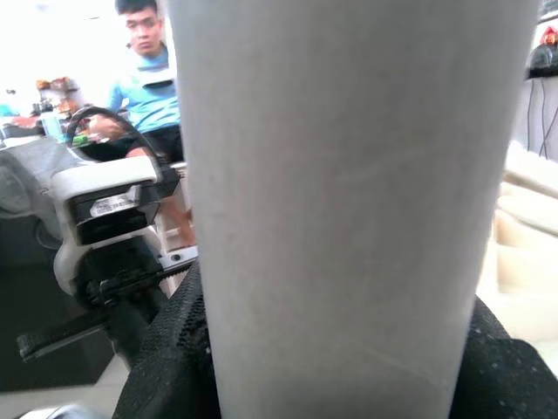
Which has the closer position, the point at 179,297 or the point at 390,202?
the point at 390,202

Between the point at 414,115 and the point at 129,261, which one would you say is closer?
the point at 414,115

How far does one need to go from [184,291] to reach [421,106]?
5.7 cm

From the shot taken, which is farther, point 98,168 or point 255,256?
point 98,168

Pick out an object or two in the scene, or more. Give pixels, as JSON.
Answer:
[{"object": "seated person", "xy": [148, 87]}]

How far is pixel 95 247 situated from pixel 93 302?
0.114 feet

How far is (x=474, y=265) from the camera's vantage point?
0.198ft

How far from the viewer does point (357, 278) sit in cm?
5.5

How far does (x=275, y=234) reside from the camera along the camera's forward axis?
0.05m

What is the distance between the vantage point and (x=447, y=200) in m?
0.05

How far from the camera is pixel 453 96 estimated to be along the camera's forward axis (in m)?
0.05

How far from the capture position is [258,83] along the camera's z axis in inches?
1.89

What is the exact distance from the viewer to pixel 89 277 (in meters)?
0.22

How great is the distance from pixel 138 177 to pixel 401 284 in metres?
0.18

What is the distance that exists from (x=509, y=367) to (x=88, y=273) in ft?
0.75

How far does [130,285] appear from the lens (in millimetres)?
215

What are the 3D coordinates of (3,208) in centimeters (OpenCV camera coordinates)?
(-19.6, 0.2, 24.9)

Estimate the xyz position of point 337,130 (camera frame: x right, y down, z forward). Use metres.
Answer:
(0.008, -0.010, 0.048)
